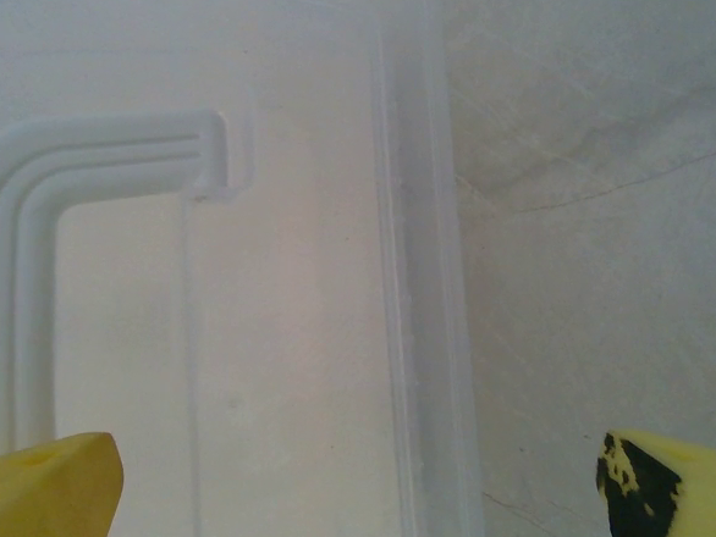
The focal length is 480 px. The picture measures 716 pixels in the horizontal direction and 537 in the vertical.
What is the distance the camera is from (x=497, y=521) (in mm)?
158

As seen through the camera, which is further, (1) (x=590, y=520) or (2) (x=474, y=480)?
(2) (x=474, y=480)

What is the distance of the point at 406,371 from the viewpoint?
0.19 m

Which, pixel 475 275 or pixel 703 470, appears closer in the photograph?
pixel 703 470

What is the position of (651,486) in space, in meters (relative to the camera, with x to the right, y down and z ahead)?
(0.048, 0.036, 0.078)

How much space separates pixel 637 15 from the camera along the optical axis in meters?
0.13

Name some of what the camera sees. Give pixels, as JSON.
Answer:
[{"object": "lid", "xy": [282, 287]}]

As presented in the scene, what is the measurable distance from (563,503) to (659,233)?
0.268ft

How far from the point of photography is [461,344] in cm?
17.1

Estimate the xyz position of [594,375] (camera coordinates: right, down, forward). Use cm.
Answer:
(6.6, 3.0, 13.4)

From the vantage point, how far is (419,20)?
0.19 metres

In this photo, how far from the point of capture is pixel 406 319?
188mm

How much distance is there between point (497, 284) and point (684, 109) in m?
0.07

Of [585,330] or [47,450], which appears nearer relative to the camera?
[47,450]

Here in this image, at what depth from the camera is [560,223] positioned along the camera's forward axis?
14.3 centimetres

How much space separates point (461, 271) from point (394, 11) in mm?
114

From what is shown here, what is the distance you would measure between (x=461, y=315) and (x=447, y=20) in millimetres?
108

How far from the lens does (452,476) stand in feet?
0.56
